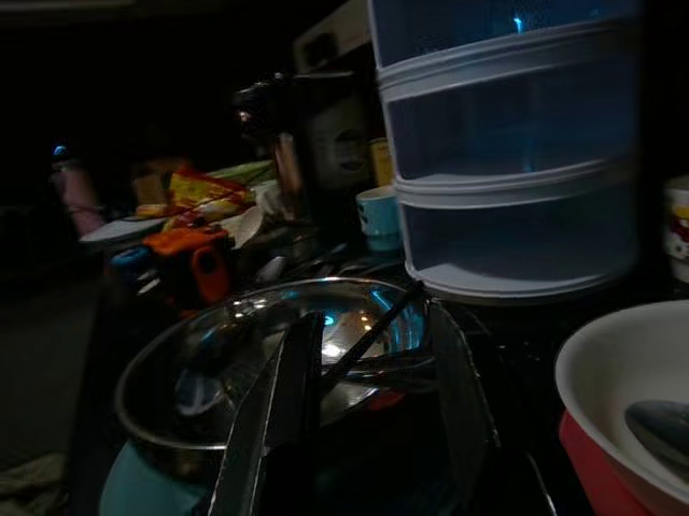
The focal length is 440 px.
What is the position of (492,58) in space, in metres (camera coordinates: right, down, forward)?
(0.123, -0.156, 0.354)

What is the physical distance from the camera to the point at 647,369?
238 millimetres

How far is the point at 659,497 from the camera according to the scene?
0.481 ft

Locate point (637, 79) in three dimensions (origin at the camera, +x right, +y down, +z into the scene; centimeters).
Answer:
(26.8, -15.5, 39.2)

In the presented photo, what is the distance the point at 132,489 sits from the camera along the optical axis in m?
0.225

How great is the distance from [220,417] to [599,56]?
1.262 feet

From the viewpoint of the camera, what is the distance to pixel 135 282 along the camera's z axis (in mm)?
674

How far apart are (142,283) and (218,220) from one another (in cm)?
28.5

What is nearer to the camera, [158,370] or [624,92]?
[158,370]

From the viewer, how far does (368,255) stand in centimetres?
58.5

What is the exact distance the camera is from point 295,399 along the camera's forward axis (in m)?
0.075

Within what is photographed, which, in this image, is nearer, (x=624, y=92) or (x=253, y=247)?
(x=624, y=92)

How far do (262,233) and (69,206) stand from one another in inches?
26.24

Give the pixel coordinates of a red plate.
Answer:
(587, 477)

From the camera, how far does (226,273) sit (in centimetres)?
51.8

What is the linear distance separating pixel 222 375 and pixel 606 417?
0.692ft

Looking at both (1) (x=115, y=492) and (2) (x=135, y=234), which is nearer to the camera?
(1) (x=115, y=492)

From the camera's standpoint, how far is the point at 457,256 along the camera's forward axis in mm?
474
